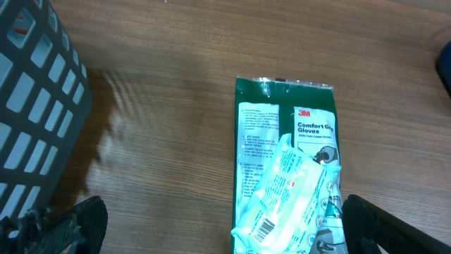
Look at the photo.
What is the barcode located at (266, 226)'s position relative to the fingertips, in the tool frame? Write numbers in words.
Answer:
four centimetres to the right / eleven centimetres down / nine centimetres forward
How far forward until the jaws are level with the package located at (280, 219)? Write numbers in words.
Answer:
nine centimetres
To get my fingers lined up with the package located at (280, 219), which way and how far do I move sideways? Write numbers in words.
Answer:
five centimetres to the right
